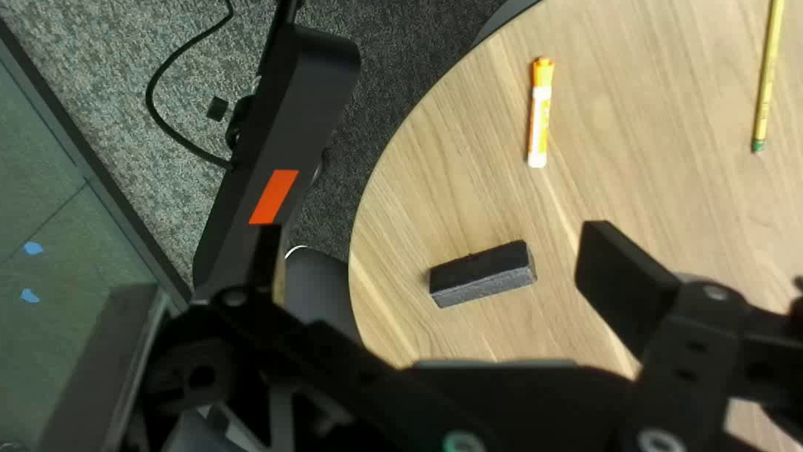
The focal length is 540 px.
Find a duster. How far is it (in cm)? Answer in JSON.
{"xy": [483, 273], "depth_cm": 66.7}
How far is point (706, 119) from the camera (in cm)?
55.0
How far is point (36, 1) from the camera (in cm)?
144.3
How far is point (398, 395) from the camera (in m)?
0.08
